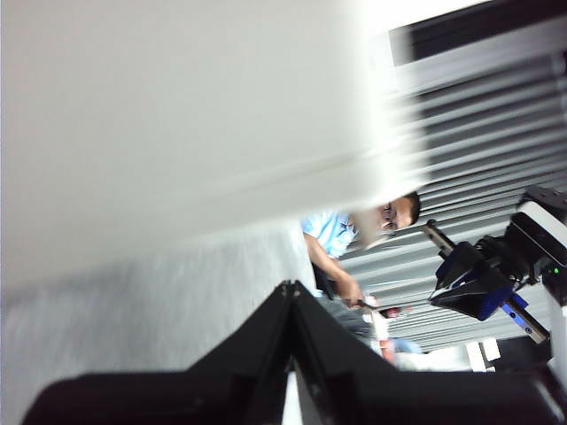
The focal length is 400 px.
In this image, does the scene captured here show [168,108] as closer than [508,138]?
Yes

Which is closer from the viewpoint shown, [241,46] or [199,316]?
[241,46]

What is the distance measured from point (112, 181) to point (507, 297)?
1.367 feet

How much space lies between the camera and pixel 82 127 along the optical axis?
0.14 m

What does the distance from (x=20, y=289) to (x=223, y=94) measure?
0.18m

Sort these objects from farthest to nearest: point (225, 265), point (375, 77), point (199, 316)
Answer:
1. point (225, 265)
2. point (199, 316)
3. point (375, 77)

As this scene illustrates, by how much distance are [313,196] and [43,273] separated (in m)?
0.11

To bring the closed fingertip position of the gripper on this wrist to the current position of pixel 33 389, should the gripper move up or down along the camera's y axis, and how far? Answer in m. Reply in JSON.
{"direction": "down", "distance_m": 0.065}

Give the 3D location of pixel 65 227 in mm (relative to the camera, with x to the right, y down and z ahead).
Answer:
(-85, 5, 152)

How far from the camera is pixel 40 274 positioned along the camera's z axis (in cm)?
16.2

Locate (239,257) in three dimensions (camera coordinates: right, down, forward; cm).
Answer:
(-6.9, 6.0, 54.8)

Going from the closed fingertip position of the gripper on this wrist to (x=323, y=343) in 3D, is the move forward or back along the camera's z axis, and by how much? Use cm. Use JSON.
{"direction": "back", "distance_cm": 3.4}

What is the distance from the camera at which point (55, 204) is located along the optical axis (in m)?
0.15

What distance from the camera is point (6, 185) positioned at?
5.95 inches

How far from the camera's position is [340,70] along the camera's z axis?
127mm

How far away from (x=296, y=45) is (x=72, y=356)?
0.749ft

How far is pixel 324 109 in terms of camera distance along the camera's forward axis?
0.13 m

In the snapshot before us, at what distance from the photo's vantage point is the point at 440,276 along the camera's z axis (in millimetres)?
443

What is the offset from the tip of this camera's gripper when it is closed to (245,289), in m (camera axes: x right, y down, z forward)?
(-0.061, 0.073, 0.419)

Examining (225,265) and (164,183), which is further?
(225,265)

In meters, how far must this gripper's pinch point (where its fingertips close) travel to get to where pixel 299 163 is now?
0.05

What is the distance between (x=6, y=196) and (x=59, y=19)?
2.68 inches

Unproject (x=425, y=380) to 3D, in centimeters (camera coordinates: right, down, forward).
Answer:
(1.9, 2.3, 5.5)

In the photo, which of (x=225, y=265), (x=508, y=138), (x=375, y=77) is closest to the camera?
(x=375, y=77)

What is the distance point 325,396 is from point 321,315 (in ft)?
0.10

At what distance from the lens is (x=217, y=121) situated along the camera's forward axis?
13.7 centimetres

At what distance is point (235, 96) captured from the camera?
13.4 cm
